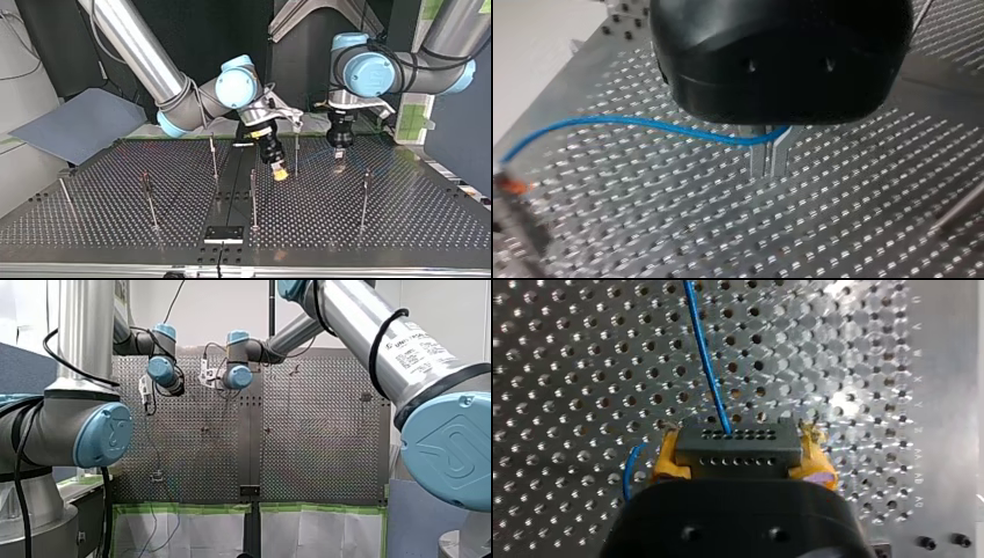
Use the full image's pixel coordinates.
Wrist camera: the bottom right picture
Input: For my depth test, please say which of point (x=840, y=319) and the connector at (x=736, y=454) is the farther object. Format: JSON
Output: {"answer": "point (x=840, y=319)"}
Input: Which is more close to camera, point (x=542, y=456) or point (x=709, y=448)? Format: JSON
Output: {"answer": "point (x=709, y=448)"}
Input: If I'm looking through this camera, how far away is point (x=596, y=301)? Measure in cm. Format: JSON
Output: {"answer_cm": 25.7}
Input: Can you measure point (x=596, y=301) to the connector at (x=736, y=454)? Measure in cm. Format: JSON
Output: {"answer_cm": 20.0}
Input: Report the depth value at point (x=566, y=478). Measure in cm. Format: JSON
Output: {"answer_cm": 27.4}
